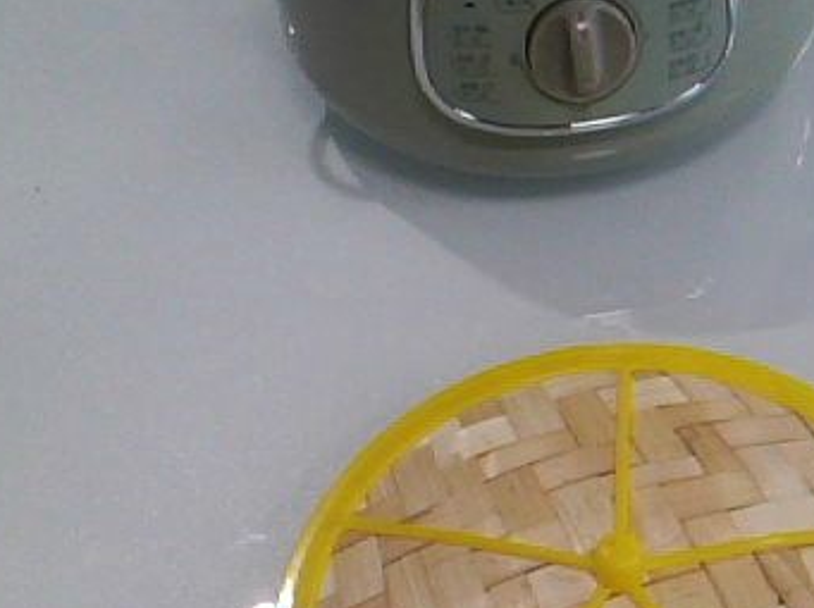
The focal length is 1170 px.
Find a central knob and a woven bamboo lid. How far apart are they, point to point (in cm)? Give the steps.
Central knob: at (583, 46), depth ≈ 42.7 cm
Woven bamboo lid: at (557, 580), depth ≈ 35.7 cm
Offset in the image plane ≈ 18.5 cm
Depth offset = 42.7 - 35.7 = 7.0 cm
Straight-line distance = √(offset in the image plane² + depth offset²) = √(18.5² + 7.0²) = 19.8 cm
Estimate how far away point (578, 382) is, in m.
0.418
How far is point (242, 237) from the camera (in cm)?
50.8
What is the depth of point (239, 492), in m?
0.426
